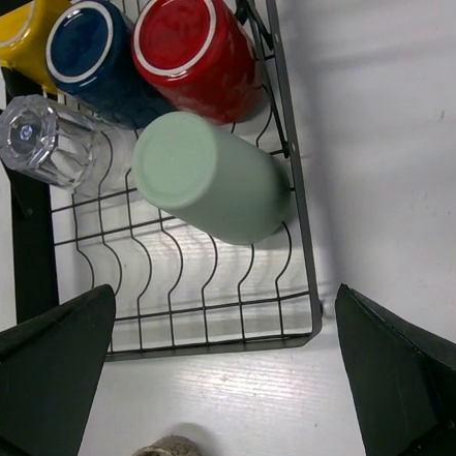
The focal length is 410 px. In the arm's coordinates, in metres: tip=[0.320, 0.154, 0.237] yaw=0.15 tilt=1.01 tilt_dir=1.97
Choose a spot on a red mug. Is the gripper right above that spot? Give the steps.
Red mug: pixel (193, 51)
Going straight down, the gripper lands at: (330, 287)
Gap right in the image ≈ -0.074 m
Gap up in the image ≈ 0.172 m
Image right, in the arm's axes = (cos(yaw), sin(yaw)) = (cos(0.15), sin(0.15)) = (0.989, 0.149)
Image up, in the arm's axes = (-sin(yaw), cos(yaw)) = (-0.149, 0.989)
Move = gap right × image right + gap up × image up = -0.074 × (0.989, 0.149) + 0.172 × (-0.149, 0.989) = (-0.099, 0.159) m
Target = tip + move = (0.320, 0.154) + (-0.099, 0.159) = (0.221, 0.313) m
Distance to move = √((-0.099)² + 0.159²) = 0.187 m
Lined up (within 0.02 m)? 0.187 ≥ 0.02, so no
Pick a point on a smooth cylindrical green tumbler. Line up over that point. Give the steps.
Smooth cylindrical green tumbler: pixel (195, 171)
Going straight down, the gripper lands at: (330, 287)
Gap right in the image ≈ -0.050 m
Gap up in the image ≈ 0.070 m
Image right, in the arm's axes = (cos(yaw), sin(yaw)) = (cos(0.15), sin(0.15)) = (0.989, 0.149)
Image up, in the arm's axes = (-sin(yaw), cos(yaw)) = (-0.149, 0.989)
Move = gap right × image right + gap up × image up = -0.050 × (0.989, 0.149) + 0.070 × (-0.149, 0.989) = (-0.060, 0.062) m
Target = tip + move = (0.320, 0.154) + (-0.060, 0.062) = (0.260, 0.216) m
Distance to move = √((-0.060)² + 0.062²) = 0.086 m
Lined up before moving (within 0.02 m)? 0.086 ≥ 0.02, so no
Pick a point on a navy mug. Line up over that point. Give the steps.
Navy mug: pixel (88, 49)
Going straight down, the gripper lands at: (330, 287)
Gap right in the image ≈ -0.170 m
Gap up in the image ≈ 0.194 m
Image right, in the arm's axes = (cos(yaw), sin(yaw)) = (cos(0.15), sin(0.15)) = (0.989, 0.149)
Image up, in the arm's axes = (-sin(yaw), cos(yaw)) = (-0.149, 0.989)
Move = gap right × image right + gap up × image up = -0.170 × (0.989, 0.149) + 0.194 × (-0.149, 0.989) = (-0.197, 0.167) m
Target = tip + move = (0.320, 0.154) + (-0.197, 0.167) = (0.123, 0.321) m
Distance to move = √((-0.197)² + 0.167²) = 0.258 m
Lined up before moving (within 0.02 m)? 0.258 ≥ 0.02, so no
